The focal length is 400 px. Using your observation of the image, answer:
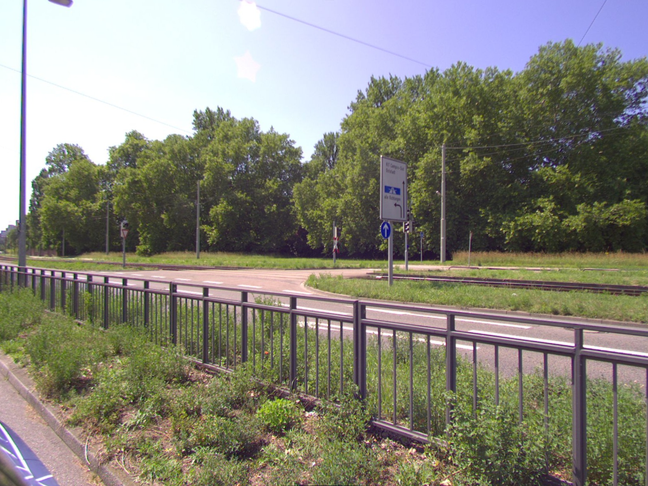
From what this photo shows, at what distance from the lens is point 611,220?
38.5 meters

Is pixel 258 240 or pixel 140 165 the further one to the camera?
pixel 140 165

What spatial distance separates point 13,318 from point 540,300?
1100cm

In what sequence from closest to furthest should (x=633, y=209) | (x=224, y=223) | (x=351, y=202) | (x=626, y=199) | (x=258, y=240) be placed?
(x=633, y=209)
(x=626, y=199)
(x=351, y=202)
(x=224, y=223)
(x=258, y=240)

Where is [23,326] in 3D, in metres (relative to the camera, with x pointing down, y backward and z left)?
(1.27, -6.39, 4.68)

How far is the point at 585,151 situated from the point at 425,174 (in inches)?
595

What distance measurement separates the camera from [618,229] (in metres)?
36.9

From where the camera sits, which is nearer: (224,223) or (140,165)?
(224,223)

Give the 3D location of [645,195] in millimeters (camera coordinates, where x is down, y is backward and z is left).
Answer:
(-4514, -38641, -31253)

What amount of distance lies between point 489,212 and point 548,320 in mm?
33592

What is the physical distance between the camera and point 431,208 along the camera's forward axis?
137 feet

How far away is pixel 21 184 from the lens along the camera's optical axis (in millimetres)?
11417

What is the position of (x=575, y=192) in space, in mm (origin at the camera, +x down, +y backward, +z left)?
(-4603, -37708, -23717)

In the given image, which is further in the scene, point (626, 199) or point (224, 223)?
point (224, 223)

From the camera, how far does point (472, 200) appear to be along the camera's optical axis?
43.1 meters

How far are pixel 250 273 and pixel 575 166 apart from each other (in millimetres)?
33466

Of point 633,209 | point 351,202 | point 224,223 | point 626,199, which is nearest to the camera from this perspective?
point 633,209

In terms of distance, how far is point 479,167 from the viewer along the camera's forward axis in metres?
38.8

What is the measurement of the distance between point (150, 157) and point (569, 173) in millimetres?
64530

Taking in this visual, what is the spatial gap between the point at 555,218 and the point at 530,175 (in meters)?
7.42

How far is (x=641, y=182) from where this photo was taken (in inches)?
1515

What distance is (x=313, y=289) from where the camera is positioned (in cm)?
1565

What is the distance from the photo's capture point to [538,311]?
9626 mm
